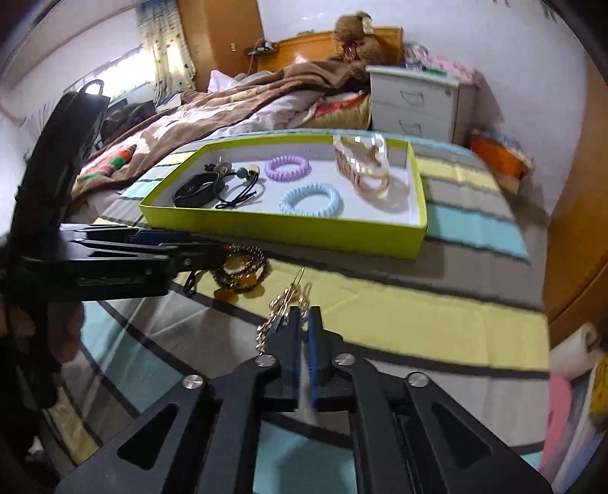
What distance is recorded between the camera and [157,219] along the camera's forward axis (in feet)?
0.69

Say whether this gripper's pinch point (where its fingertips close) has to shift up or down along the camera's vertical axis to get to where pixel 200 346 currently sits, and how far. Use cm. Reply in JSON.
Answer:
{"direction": "down", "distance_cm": 2.3}

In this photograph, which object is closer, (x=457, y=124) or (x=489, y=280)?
(x=489, y=280)

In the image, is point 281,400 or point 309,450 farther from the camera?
point 309,450

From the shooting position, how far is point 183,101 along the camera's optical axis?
1820 millimetres

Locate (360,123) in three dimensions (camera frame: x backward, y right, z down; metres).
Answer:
(-0.891, 0.256, -0.579)

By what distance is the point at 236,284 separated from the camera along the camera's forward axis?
0.16 m

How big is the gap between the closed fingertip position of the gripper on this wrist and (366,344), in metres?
0.04

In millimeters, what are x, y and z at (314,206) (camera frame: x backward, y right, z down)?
(-208, 11, -44)

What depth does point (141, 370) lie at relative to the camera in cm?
12.2

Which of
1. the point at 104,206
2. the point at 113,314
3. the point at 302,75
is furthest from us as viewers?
the point at 302,75

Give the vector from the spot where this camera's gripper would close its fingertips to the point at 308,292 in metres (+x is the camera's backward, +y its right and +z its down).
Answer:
(-0.023, 0.003, -0.012)

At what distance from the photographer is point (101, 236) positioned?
12.7 cm

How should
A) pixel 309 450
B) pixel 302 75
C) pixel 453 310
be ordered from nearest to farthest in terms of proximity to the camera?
1. pixel 309 450
2. pixel 453 310
3. pixel 302 75

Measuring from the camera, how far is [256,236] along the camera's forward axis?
0.18 m

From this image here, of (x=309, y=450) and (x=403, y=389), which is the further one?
(x=309, y=450)

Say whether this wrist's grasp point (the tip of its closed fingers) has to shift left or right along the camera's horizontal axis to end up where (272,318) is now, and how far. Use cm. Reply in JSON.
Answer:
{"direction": "left", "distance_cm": 2.0}

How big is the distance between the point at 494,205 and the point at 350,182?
166mm

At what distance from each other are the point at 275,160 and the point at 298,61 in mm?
1787

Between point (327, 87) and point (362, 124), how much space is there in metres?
0.23

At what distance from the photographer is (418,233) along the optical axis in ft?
0.45

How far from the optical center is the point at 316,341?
0.297 feet

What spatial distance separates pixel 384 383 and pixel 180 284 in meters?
0.16

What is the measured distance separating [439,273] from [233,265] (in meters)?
0.15

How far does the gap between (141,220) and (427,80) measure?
3.131 feet

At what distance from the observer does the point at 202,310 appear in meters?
0.15

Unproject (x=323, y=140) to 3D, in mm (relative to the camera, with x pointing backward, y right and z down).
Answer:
(-254, 26, -137)
